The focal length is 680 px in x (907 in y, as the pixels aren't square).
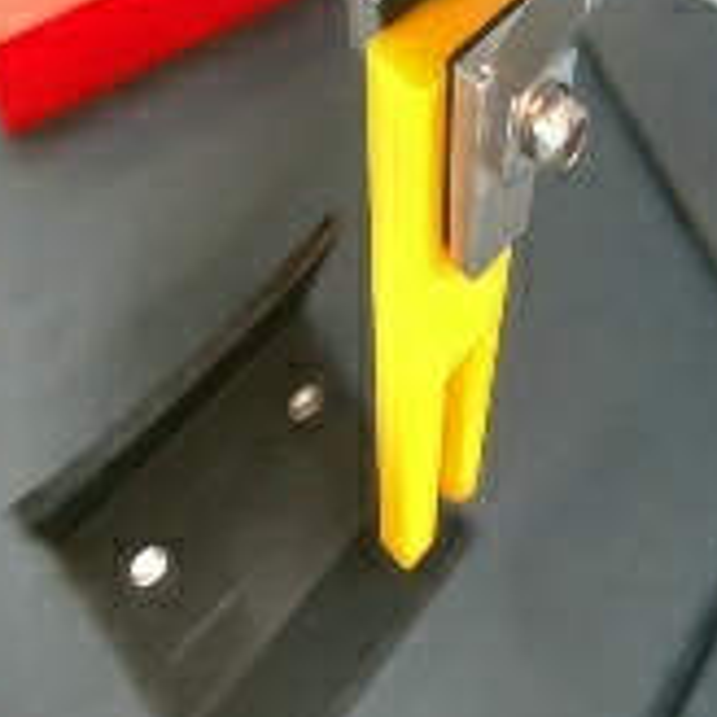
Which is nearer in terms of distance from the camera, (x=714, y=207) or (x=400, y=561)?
(x=400, y=561)

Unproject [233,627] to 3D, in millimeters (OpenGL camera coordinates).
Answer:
(-47, -77, -268)

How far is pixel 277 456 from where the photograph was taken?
0.932 ft

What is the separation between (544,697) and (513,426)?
9.2cm

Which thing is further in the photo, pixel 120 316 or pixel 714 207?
pixel 714 207

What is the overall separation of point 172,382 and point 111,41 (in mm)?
120

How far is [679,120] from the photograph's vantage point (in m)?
0.362

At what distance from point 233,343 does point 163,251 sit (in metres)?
0.077

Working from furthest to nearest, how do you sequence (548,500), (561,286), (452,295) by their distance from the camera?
(561,286), (548,500), (452,295)

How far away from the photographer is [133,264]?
29.1cm

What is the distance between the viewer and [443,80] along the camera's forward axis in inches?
4.98

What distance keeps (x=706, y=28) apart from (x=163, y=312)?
298mm

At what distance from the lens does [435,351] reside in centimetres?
17.8

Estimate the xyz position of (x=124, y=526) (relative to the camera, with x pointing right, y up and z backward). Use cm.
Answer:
(-8.7, -4.7, -26.4)

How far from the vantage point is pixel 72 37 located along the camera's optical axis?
0.265m

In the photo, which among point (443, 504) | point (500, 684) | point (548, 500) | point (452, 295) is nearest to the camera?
point (452, 295)

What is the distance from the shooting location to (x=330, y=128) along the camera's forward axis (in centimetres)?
32.8

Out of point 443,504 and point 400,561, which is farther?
point 443,504

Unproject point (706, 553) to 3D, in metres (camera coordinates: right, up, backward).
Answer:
(0.179, -0.076, -0.339)

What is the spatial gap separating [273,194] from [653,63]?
0.218 metres

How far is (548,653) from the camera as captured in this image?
306mm

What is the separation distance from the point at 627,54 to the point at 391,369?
0.869ft

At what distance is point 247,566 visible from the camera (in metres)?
0.273
